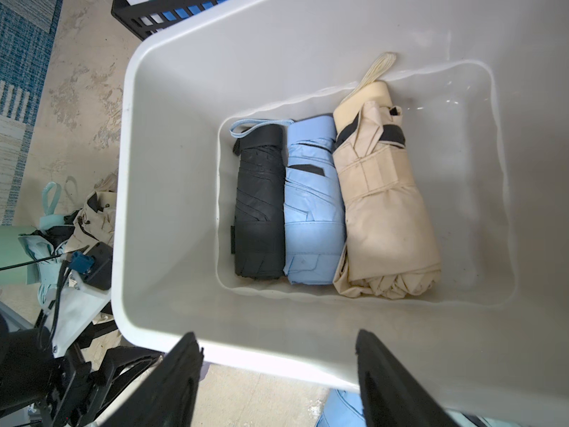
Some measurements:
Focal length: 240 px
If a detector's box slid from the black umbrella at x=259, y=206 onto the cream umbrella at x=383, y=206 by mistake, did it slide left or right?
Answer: Right.
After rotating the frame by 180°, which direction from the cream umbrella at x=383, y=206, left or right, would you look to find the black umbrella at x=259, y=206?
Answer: Right.
